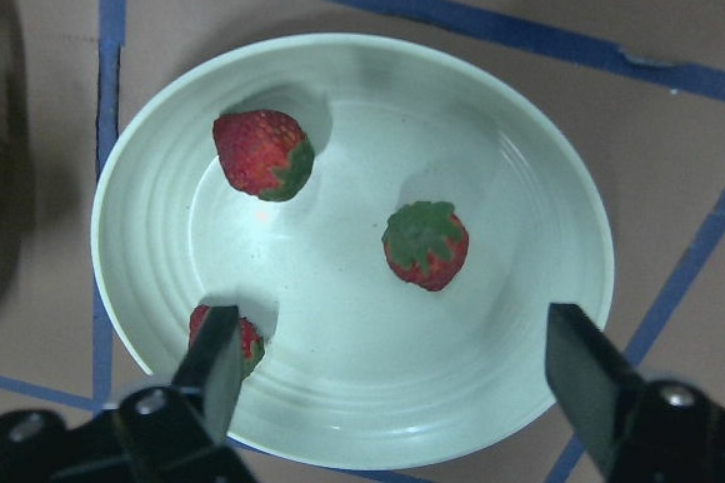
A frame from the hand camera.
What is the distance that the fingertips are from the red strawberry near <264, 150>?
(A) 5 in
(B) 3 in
B
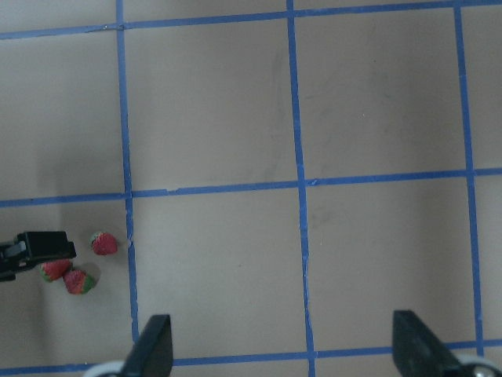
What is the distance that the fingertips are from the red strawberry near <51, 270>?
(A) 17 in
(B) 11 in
A
